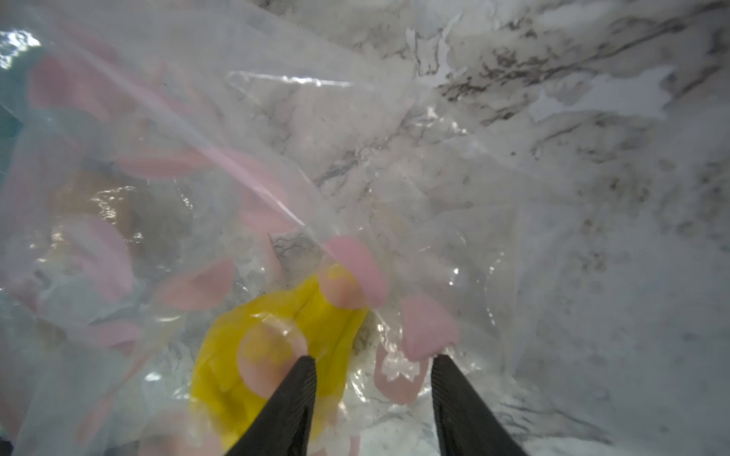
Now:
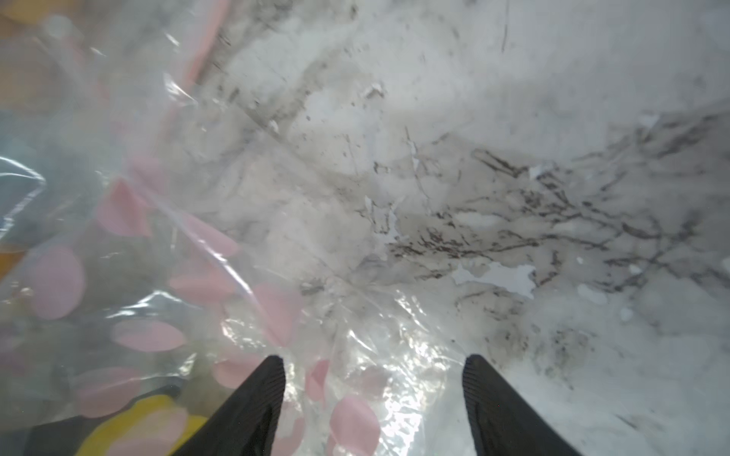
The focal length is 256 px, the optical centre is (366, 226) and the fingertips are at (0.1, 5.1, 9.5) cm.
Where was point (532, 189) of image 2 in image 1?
out of view
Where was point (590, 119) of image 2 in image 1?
out of view
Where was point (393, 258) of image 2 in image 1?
[445, 104]
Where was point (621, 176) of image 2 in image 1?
out of view
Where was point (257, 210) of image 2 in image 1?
[282, 85]
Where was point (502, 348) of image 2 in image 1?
[603, 202]
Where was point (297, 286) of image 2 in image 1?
[329, 166]
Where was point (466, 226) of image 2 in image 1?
[555, 30]
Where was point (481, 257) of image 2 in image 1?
[577, 72]
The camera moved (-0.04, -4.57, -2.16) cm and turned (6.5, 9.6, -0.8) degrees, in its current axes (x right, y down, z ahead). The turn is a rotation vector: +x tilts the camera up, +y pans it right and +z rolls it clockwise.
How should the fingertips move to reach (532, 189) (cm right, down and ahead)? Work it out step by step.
Same point in image 1: out of view, so can't triangulate
Depth ≈ 10.5 cm
Right of the camera = (x − centre x) × depth ÷ focal length = (532 − 366) × 10.5 ÷ 256 = 6.8 cm
Down from the camera = (y − centre y) × depth ÷ focal length = (189 − 226) × 10.5 ÷ 256 = -1.5 cm
Offset = (right, down, depth) − fingertips = (6.8, -1.5, 10.5) − (0.1, 5.1, 9.5) = (6.7, -6.6, 1.0) cm
Would the fingertips close on that exact spot? no
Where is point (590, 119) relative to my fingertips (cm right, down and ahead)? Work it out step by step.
Same point in image 1: out of view, so can't triangulate
Depth ≈ 9.8 cm
Right of the camera ≈ 8.6 cm
Down from the camera ≈ -3.8 cm
Offset = (right, down, depth) − fingertips = (8.6, -3.8, 9.8) − (0.1, 5.1, 9.5) = (8.5, -8.9, 0.3) cm
Would the fingertips close on that exact spot? no
